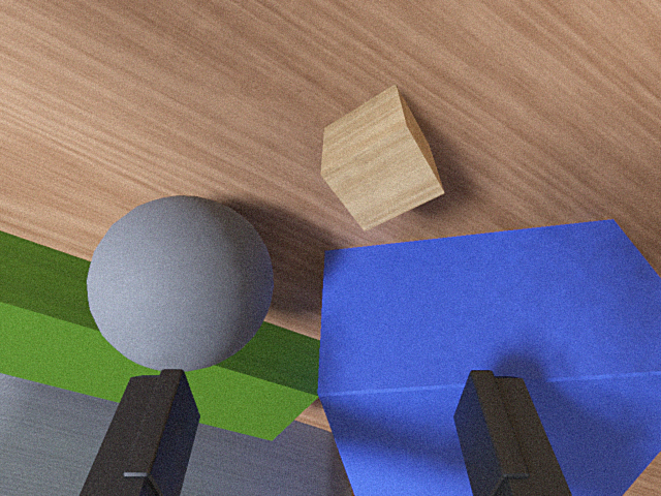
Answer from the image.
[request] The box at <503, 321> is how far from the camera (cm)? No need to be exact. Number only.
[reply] 15
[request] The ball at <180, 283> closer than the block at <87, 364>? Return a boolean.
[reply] True
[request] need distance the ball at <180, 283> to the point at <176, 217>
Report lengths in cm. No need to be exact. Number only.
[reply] 2
